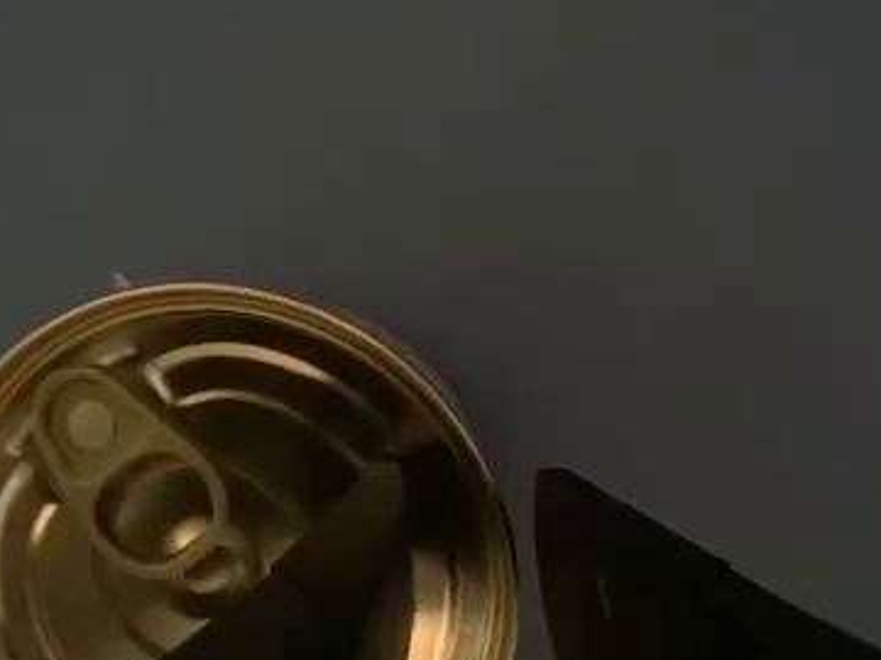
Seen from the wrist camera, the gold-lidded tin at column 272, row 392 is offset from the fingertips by 1.1 in to the left.
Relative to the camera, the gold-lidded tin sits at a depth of 4.3 in.
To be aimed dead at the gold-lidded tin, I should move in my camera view up.
